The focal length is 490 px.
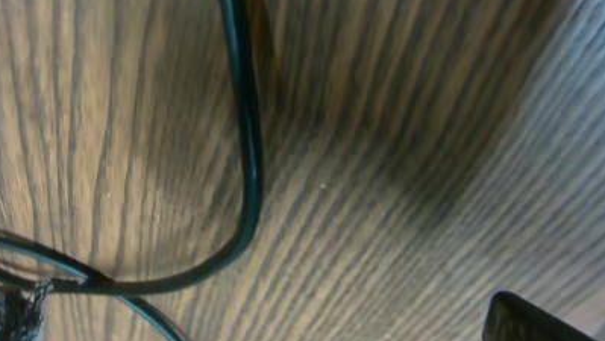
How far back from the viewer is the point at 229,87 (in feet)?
0.35

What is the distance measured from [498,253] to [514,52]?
5.1 centimetres

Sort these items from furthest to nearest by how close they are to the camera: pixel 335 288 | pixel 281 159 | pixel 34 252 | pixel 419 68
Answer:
pixel 34 252 → pixel 335 288 → pixel 281 159 → pixel 419 68

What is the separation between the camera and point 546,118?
0.09 metres

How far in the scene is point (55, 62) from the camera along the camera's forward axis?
0.12 meters

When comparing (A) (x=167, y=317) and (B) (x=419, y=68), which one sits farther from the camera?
(A) (x=167, y=317)

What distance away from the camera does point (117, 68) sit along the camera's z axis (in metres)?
0.11

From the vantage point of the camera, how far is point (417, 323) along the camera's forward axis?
0.14m

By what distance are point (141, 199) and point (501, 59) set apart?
0.329 feet

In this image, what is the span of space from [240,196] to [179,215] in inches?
0.91

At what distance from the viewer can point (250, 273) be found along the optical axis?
0.15m

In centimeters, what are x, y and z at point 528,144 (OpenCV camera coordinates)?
(4.3, -0.5, 9.8)

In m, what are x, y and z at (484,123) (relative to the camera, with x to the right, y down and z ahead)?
(0.035, -0.009, 0.097)

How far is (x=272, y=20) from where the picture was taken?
0.09 metres

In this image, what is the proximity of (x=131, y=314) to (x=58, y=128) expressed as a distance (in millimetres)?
86

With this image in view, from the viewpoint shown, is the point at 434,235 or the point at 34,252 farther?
the point at 34,252

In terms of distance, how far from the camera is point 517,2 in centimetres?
8.1

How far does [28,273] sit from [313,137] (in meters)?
0.14

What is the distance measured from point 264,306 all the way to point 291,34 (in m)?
0.09

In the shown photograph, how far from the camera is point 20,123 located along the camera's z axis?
0.433ft

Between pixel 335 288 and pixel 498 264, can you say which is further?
pixel 335 288

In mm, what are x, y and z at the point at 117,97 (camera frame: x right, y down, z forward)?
(-45, -18, 117)

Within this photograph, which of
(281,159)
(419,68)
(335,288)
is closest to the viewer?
(419,68)
